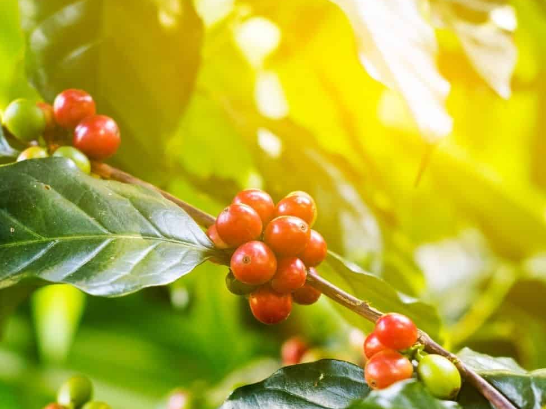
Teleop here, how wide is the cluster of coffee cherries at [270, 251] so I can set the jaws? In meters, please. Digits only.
0.029
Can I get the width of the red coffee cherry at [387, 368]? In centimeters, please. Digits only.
1.3
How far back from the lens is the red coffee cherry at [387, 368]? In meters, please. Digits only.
0.251
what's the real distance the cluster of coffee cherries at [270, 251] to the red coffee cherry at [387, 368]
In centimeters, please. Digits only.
4.9
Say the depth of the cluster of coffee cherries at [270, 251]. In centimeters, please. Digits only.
26.5
